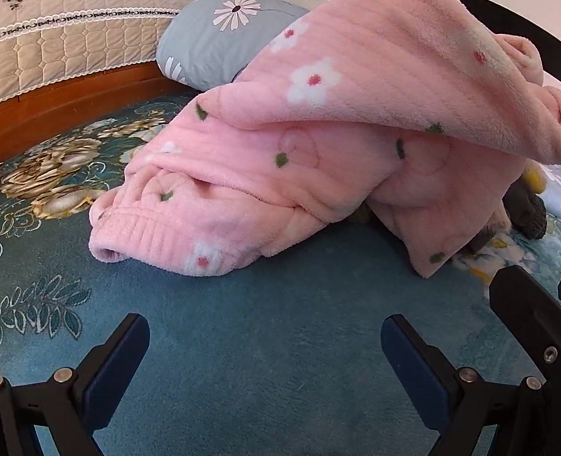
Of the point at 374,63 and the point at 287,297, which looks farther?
the point at 287,297

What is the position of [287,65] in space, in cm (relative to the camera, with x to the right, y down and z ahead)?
(0.7, -11.5, 17.1)

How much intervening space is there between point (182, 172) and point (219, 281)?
0.314 feet

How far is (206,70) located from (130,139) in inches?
12.62

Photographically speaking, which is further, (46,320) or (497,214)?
(497,214)

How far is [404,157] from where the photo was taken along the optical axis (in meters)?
0.180

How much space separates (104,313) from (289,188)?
0.165 meters

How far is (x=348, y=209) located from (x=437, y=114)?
10.3 cm

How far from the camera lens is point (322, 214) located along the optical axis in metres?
0.211

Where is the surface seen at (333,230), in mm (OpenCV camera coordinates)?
(52, 3, 265)

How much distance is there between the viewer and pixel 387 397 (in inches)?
5.27

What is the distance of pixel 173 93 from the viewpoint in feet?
2.536

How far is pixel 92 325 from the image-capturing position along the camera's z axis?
0.149 m

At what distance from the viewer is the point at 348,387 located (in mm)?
140

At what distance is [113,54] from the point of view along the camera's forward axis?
21.15 inches

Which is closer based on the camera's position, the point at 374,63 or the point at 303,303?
the point at 374,63

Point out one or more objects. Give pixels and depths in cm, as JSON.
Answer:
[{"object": "pink fleece garment", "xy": [310, 131], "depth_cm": 19.2}, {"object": "bed", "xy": [265, 378], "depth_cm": 14.2}]

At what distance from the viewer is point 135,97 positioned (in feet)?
2.243
